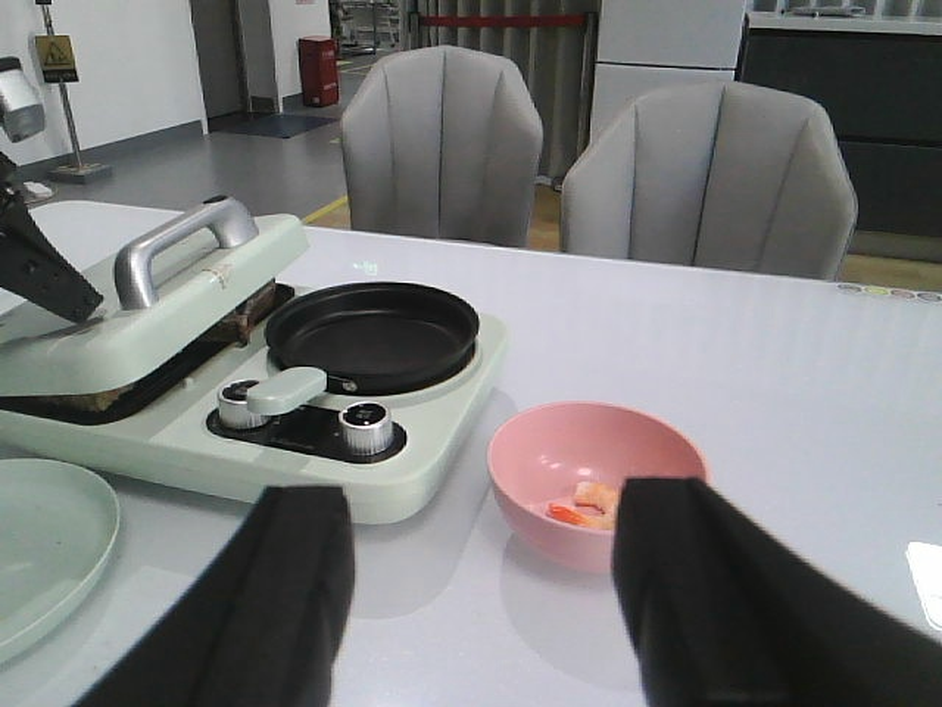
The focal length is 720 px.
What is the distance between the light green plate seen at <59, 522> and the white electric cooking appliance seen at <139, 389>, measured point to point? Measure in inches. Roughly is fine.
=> 4
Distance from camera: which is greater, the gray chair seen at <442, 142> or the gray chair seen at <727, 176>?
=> gray chair seen at <442, 142>
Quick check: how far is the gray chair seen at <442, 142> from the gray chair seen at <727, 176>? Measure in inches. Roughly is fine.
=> 31
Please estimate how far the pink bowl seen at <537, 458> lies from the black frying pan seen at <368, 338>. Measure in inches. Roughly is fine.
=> 7
